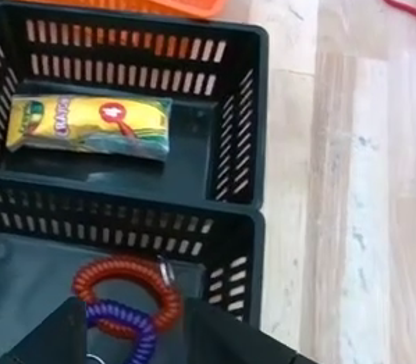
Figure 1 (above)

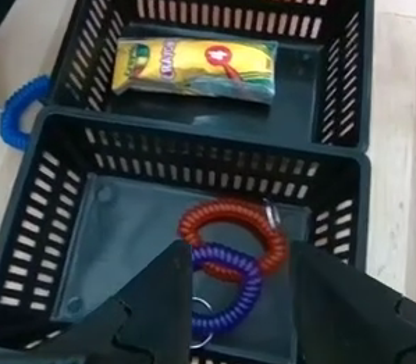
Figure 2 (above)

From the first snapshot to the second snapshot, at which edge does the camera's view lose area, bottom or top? top
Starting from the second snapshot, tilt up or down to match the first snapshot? up
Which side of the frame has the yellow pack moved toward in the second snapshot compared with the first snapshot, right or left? right
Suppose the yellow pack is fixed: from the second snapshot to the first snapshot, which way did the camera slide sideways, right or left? right
